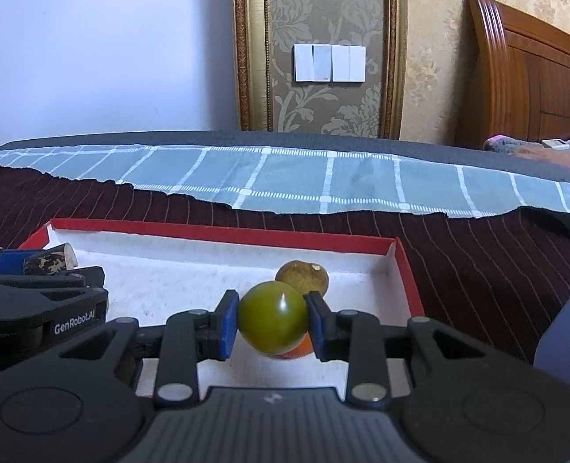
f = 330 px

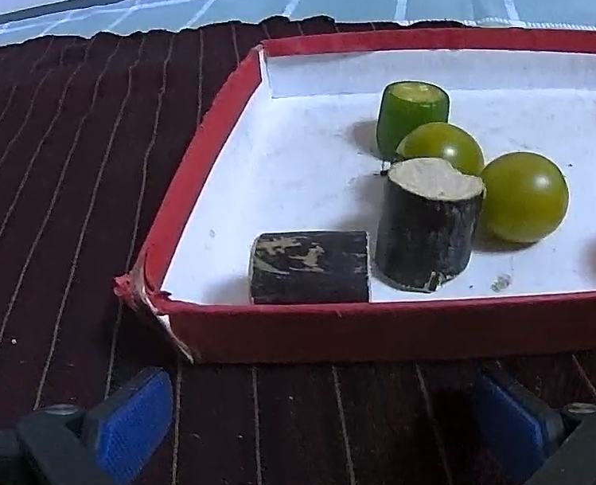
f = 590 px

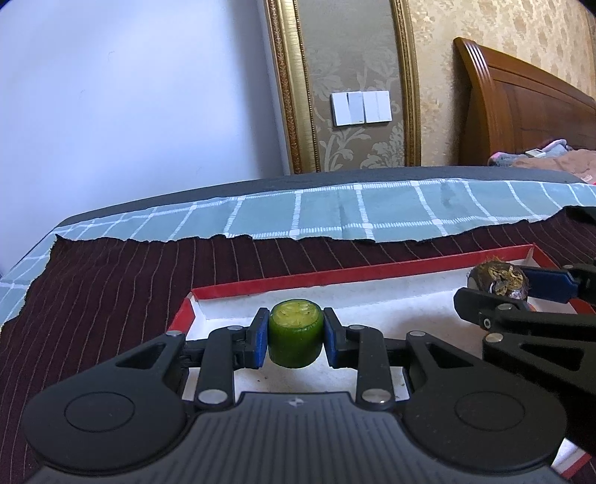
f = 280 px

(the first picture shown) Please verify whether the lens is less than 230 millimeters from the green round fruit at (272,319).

Yep.

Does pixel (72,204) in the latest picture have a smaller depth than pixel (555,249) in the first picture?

Nope.

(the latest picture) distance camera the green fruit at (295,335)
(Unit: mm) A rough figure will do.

130

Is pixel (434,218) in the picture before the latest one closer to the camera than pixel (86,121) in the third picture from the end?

Yep.

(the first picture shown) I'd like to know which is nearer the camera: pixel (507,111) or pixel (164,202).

pixel (164,202)

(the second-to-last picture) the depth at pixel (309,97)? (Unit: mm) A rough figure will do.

315

